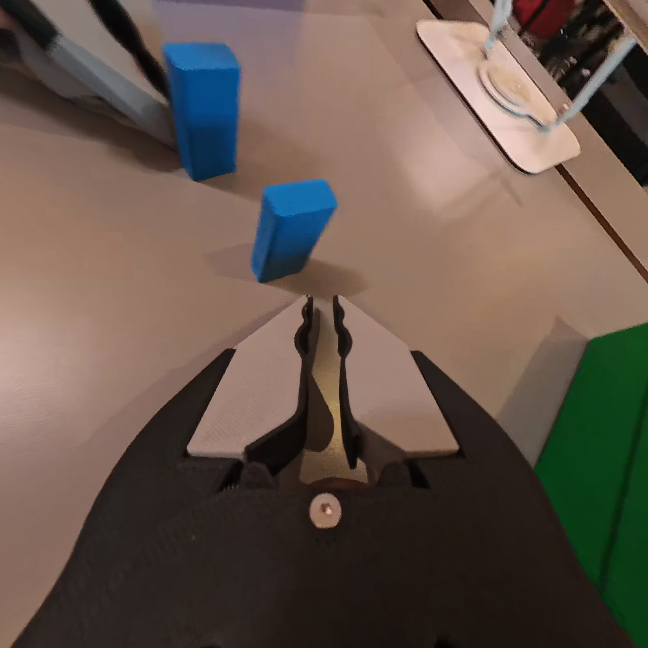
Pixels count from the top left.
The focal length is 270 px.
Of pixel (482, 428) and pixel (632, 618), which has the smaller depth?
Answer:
pixel (482, 428)
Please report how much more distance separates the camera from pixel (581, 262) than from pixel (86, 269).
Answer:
14.7 cm
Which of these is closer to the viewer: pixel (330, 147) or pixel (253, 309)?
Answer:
pixel (253, 309)
